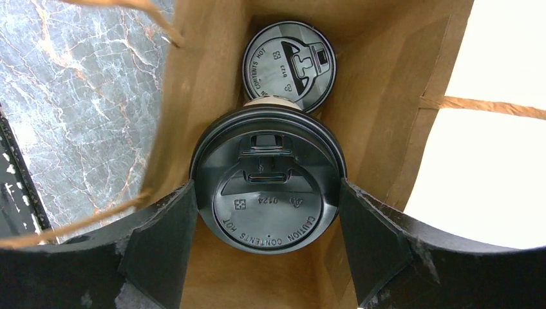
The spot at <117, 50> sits 11.0 inches from the camera.
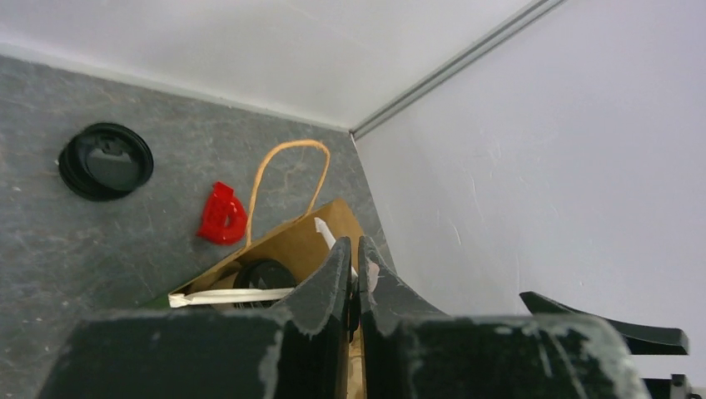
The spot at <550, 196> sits 27.9 inches from the camera.
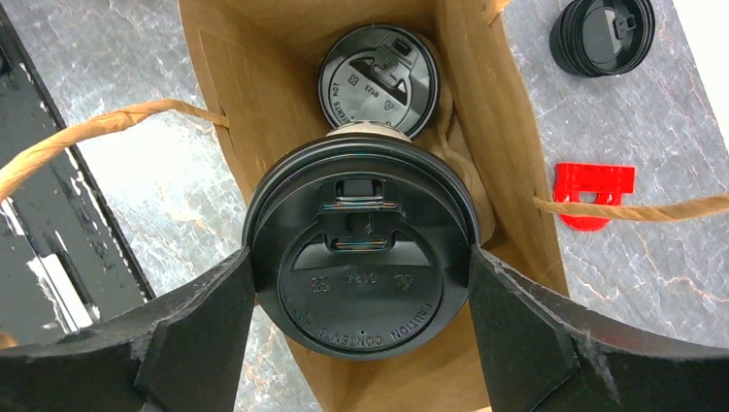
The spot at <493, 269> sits 4.7 inches from the camera.
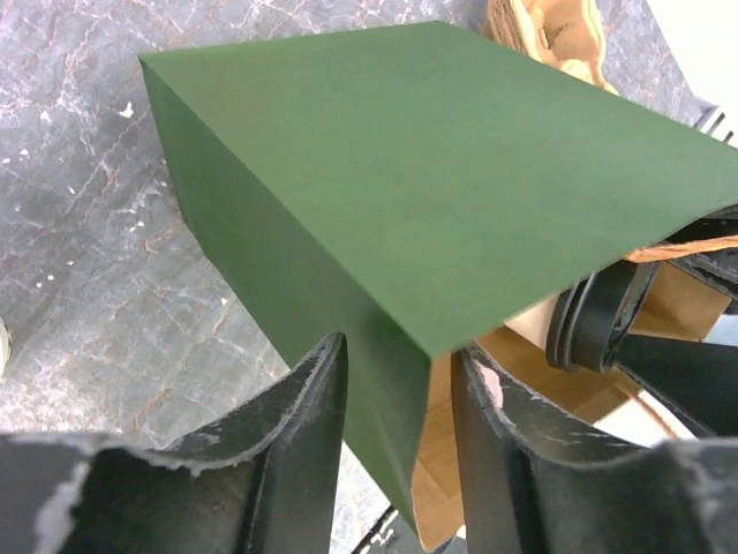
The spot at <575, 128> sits 8.1 inches from the camera.
